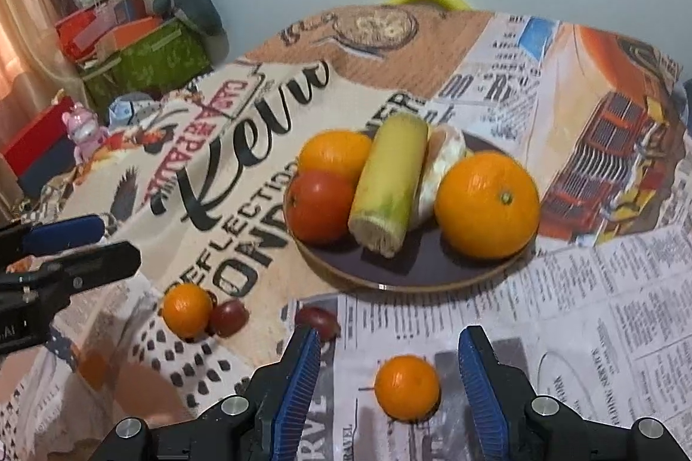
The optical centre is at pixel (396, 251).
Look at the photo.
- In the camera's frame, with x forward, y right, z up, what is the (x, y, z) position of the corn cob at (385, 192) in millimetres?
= (218, 0, 32)
